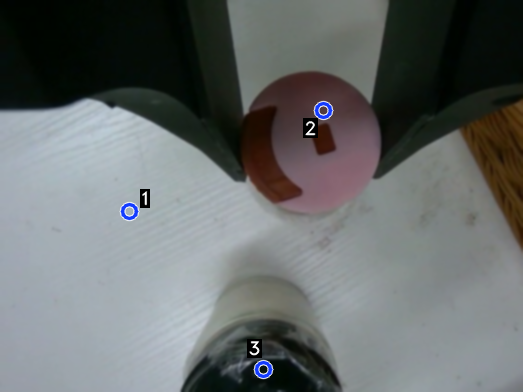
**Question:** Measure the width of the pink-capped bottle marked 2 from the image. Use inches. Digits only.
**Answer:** 1.7

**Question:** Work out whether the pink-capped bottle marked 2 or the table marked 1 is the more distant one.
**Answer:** table

